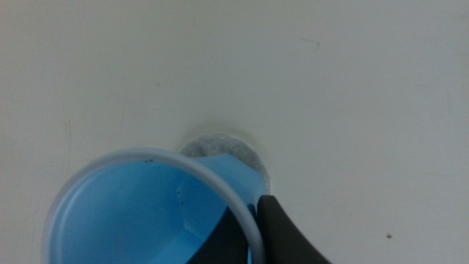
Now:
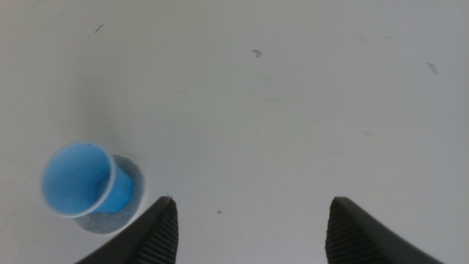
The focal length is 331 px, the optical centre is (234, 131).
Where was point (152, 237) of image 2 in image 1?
on the gripper
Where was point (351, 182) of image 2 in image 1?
out of view
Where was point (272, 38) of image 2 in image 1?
out of view
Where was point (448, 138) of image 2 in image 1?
out of view
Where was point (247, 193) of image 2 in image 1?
[442, 209]
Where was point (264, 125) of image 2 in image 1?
out of view
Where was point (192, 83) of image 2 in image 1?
[344, 11]
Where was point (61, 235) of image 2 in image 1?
hidden
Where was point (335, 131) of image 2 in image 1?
out of view
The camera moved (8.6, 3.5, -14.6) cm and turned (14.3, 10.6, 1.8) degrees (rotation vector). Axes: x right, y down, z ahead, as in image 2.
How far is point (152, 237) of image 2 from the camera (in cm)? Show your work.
Same point in image 1: it moves with the camera, so can't triangulate
Estimated depth ≈ 9.0 cm
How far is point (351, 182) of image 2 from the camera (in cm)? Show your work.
Same point in image 1: out of view, so can't triangulate
Estimated depth ≈ 36.4 cm
